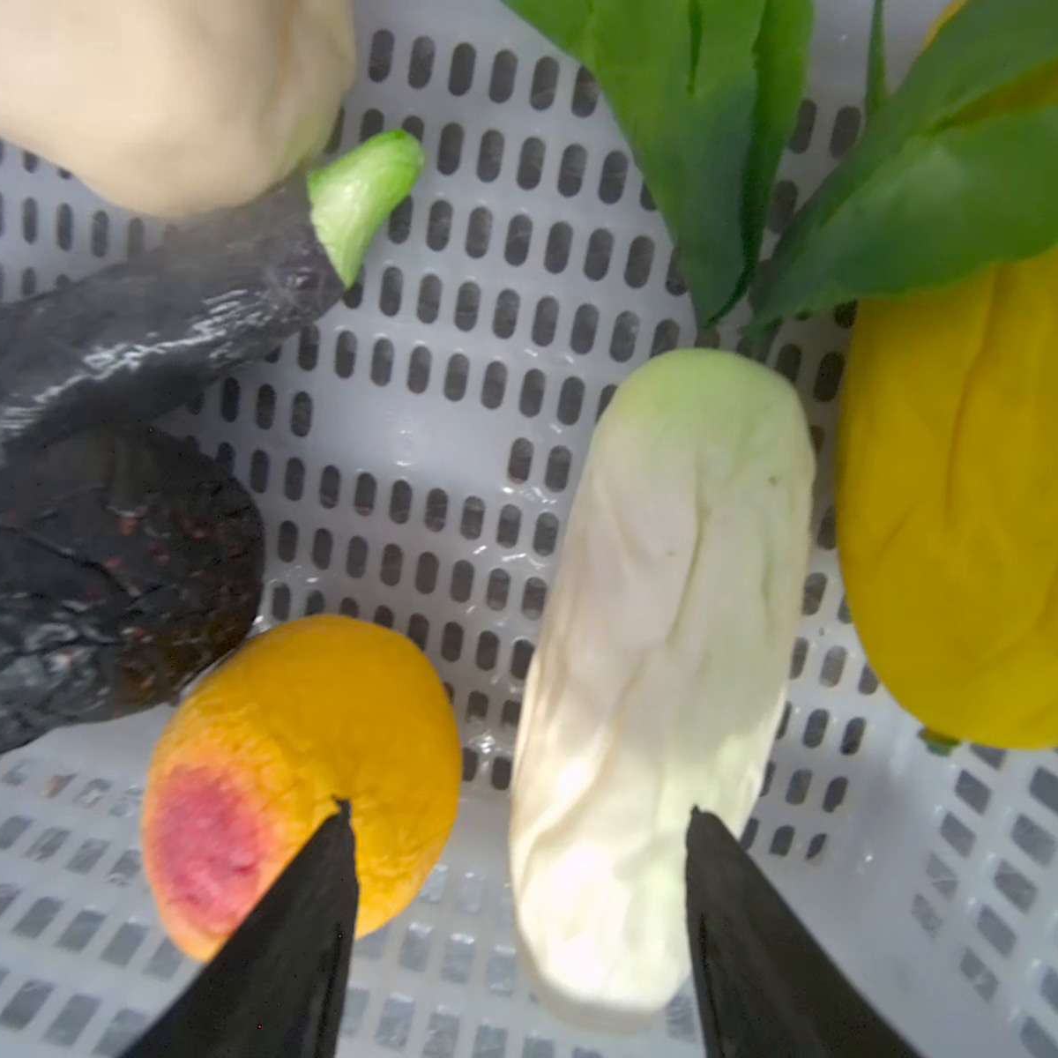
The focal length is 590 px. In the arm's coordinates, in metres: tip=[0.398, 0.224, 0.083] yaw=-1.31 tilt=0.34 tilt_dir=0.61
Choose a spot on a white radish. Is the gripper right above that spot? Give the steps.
White radish: pixel (659, 639)
Where the gripper would land: (526, 764)
Gap right in the image ~ 0.025 m
Gap up in the image ~ 0.027 m
Image right, in the arm's axes = (cos(yaw), sin(yaw)) = (cos(-1.31), sin(-1.31)) = (0.258, -0.966)
Image up, in the arm's axes = (-sin(yaw), cos(yaw)) = (0.966, 0.258)
Move = gap right * image right + gap up * image up = 0.025 * (0.258, -0.966) + 0.027 * (0.966, 0.258) = (0.033, -0.017) m
Goal = tip + move = (0.398, 0.224) + (0.033, -0.017) = (0.431, 0.207) m
Length of the move = sqrt(0.033**2 + (-0.017)**2) = 0.037 m
Lined up (within 0.02 m)? 0.037 >= 0.02, so no
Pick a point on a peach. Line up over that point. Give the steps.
Peach: pixel (303, 713)
Where the gripper would land: (526, 764)
Gap right in the image ~ -0.040 m
Gap up in the image ~ 0.012 m
Image right, in the arm's axes = (cos(yaw), sin(yaw)) = (cos(-1.31), sin(-1.31)) = (0.258, -0.966)
Image up, in the arm's axes = (-sin(yaw), cos(yaw)) = (0.966, 0.258)
Move = gap right * image right + gap up * image up = -0.040 * (0.258, -0.966) + 0.012 * (0.966, 0.258) = (0.001, 0.042) m
Goal = tip + move = (0.398, 0.224) + (0.001, 0.042) = (0.399, 0.266) m
Length of the move = sqrt(0.001**2 + 0.042**2) = 0.042 m
Lined up before the move (within 0.02 m)? 0.042 >= 0.02, so no
